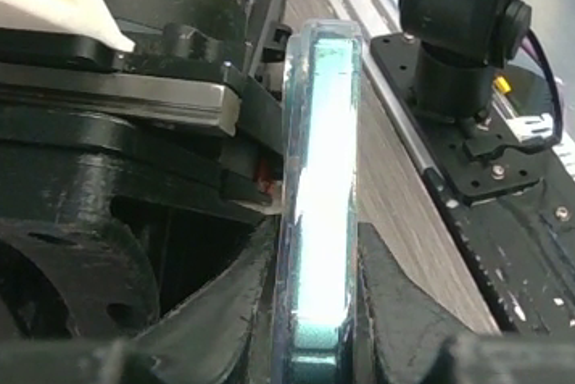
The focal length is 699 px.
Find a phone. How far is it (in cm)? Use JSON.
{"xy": [319, 160], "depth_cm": 10.3}
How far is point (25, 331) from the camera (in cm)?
14.8
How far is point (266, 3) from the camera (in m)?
0.587
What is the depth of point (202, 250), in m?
0.165
